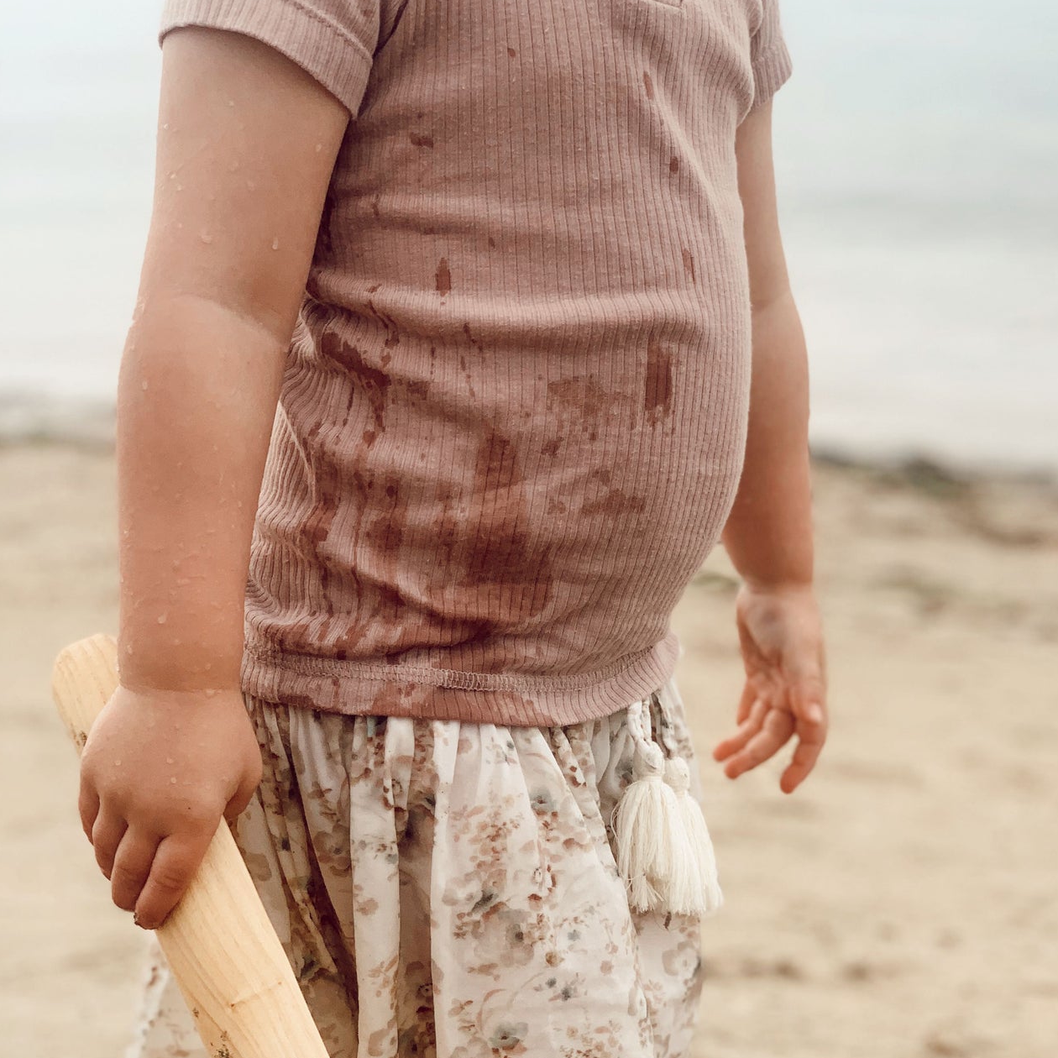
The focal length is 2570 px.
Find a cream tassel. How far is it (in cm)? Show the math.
Location: (662, 832)
Edges: (638, 703), (679, 913)
Apparent size = √((679 − 638)² + (913 − 703)²) = 214 px
Actual size ≈ 8.2 cm
Distance = focal length × actual size ÷ apparent size = 2570 × 8.2 ÷ 214 = 98.5 cm
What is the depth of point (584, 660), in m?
0.963
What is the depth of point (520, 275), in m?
0.908
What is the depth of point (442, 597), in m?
0.928
